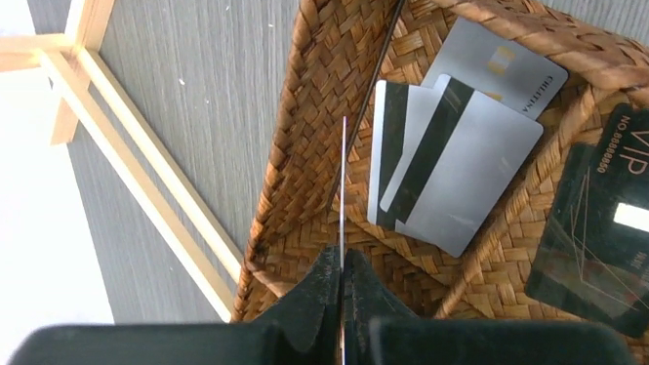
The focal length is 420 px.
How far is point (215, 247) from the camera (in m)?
0.332
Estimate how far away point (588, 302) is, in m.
0.203
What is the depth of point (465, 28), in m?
0.187
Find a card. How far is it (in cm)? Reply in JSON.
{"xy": [484, 60], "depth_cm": 18.8}
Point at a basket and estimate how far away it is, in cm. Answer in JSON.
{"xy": [378, 14], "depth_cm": 18.5}
